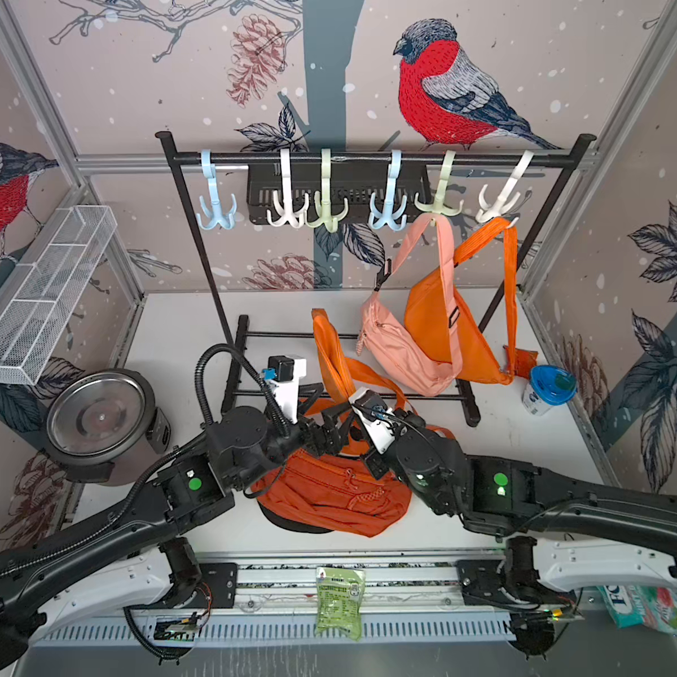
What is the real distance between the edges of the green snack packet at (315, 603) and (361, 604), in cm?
8.0
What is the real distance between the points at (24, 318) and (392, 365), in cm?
74.5
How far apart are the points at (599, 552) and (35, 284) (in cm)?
102.8
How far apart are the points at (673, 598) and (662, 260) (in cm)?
58.6
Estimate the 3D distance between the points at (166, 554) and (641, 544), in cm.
63.3
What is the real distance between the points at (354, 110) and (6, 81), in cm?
68.3
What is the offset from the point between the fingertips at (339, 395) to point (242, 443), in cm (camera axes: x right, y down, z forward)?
-12.5, 2.7, -17.5
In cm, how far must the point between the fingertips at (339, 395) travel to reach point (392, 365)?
32.4
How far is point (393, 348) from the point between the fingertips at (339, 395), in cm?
32.6
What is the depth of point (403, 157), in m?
0.617
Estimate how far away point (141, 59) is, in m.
0.818
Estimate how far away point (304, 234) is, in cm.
113.5
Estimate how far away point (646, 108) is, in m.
0.837
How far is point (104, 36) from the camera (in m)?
0.784
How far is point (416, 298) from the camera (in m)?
0.909
